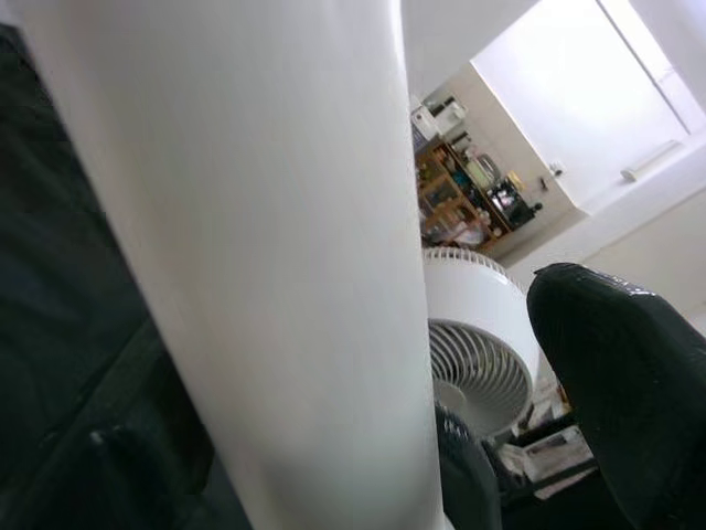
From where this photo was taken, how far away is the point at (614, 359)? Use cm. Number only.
7.1

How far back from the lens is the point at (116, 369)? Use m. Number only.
0.063

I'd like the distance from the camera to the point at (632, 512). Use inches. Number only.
2.7

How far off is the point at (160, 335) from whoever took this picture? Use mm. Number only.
64

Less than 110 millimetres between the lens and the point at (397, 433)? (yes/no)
Yes.

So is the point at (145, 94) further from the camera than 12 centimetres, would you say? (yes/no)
No.

